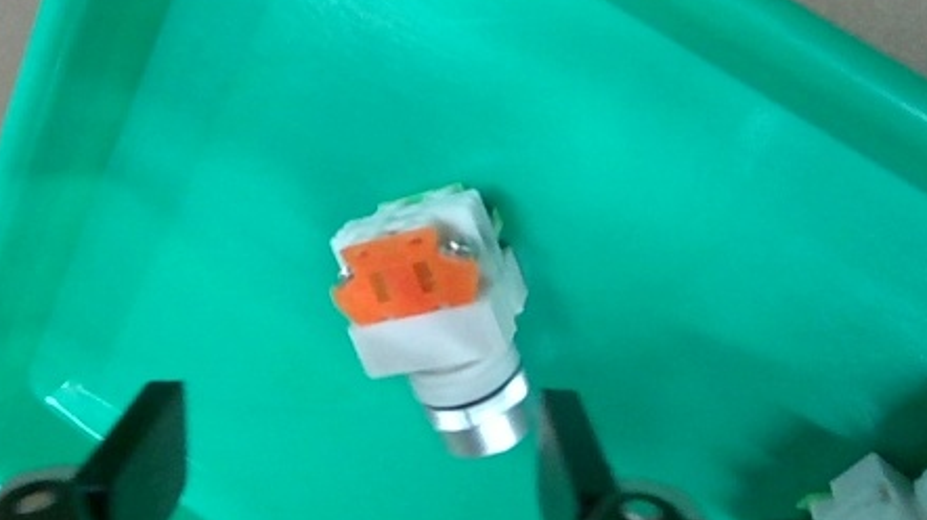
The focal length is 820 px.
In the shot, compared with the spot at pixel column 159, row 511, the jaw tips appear higher.
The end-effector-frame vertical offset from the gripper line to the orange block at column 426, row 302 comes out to 0.024 m up.
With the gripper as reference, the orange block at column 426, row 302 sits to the right.
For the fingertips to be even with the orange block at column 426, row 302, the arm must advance 0.025 m.
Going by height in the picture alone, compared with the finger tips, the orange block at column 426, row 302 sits higher.
